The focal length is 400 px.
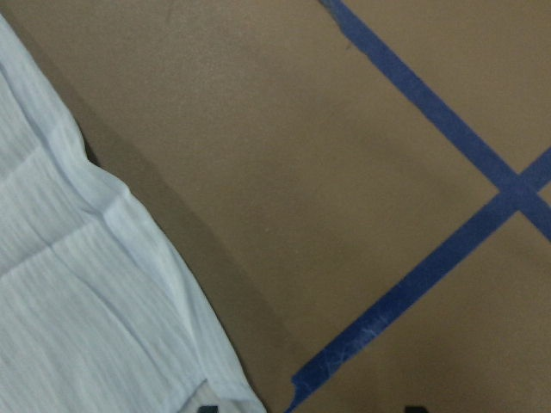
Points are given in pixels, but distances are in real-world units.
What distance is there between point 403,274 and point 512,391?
0.057m

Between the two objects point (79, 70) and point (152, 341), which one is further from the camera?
point (79, 70)

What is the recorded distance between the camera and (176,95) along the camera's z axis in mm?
178

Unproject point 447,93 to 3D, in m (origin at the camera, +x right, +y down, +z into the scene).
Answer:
(0.072, -0.047, 0.167)

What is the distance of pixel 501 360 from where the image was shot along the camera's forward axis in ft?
0.492

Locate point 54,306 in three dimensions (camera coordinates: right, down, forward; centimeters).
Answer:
(-9.2, 4.2, 16.6)

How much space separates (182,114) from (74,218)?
0.064 metres

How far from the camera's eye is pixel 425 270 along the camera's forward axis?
0.157 m

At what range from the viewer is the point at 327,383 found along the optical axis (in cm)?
15.5

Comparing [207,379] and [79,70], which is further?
[79,70]

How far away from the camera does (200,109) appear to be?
6.93 inches

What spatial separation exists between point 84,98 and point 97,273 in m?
0.080

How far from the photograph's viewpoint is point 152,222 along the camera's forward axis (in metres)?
0.162

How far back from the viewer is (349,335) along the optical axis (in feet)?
0.513

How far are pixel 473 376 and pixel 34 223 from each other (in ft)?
0.618

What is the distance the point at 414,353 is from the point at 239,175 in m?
0.100

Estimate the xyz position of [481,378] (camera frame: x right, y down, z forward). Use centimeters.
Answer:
(7.7, 6.5, 15.0)

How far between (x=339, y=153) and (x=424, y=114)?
0.039 metres

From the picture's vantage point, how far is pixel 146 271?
6.41 inches

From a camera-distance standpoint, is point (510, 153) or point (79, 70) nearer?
point (510, 153)

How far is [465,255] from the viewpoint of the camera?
0.514ft
